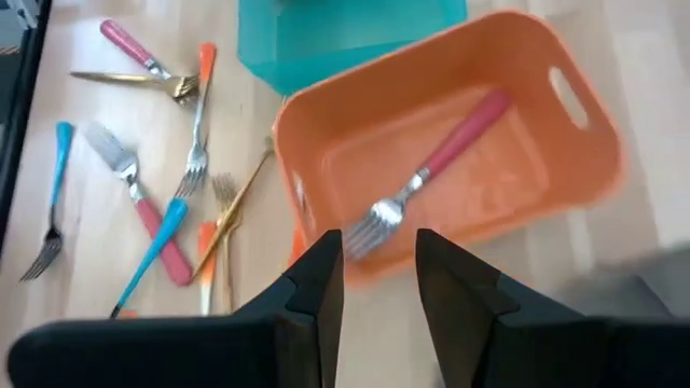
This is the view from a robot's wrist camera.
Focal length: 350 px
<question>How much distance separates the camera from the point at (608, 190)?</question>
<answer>Looks like 20.6 cm.</answer>
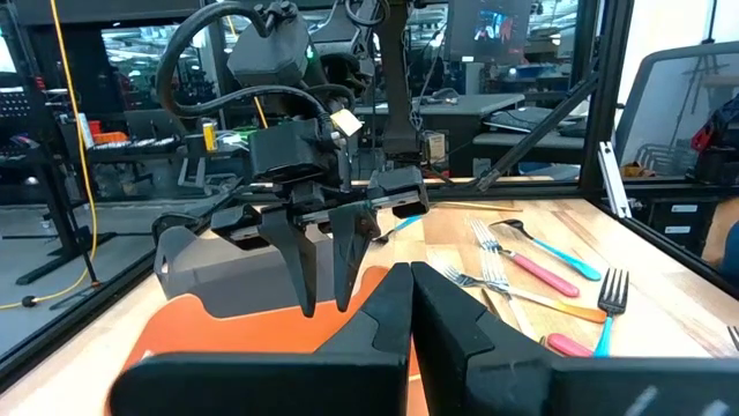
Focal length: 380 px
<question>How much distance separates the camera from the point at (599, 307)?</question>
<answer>Looks like 40.3 cm.</answer>
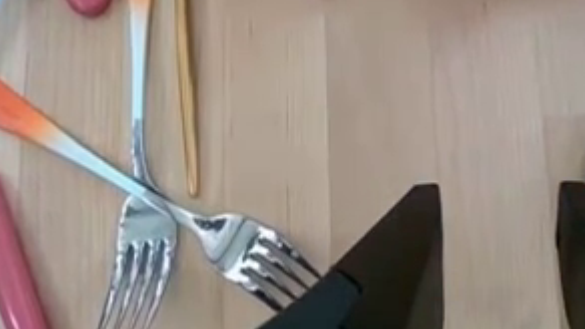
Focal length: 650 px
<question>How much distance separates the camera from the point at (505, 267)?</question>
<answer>Looks like 26.4 cm.</answer>
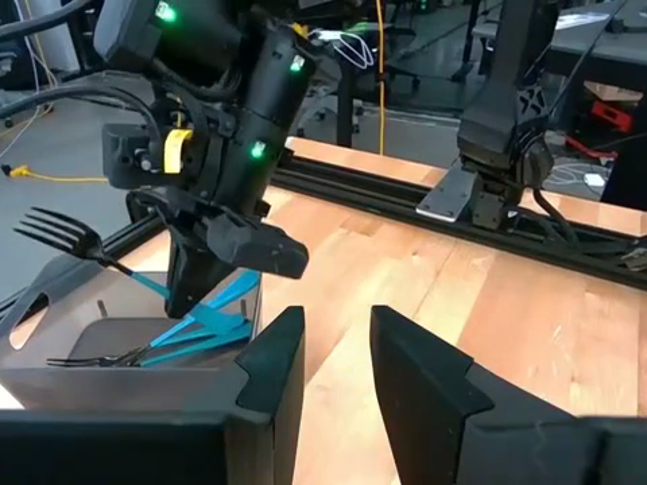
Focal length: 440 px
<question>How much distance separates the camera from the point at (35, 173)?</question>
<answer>Looks like 255.0 cm.</answer>
